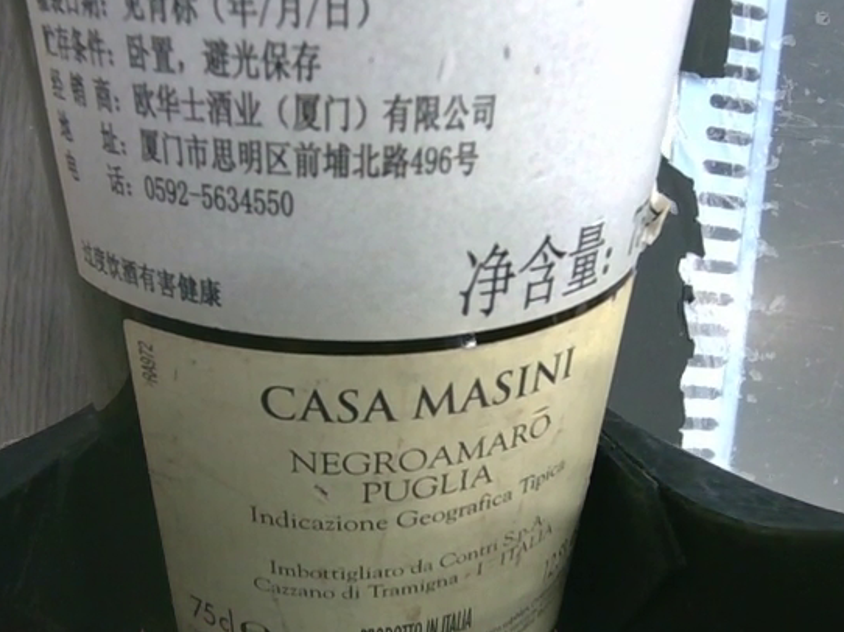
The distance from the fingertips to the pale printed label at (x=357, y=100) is 10.0 centimeters.
